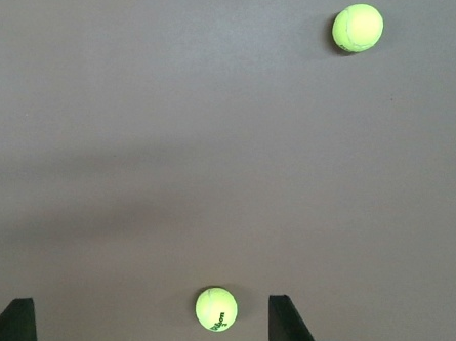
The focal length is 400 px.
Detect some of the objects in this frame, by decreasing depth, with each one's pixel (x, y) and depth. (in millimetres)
1. yellow tennis ball: [216, 309]; 634 mm
2. yellow tennis ball: [358, 28]; 541 mm

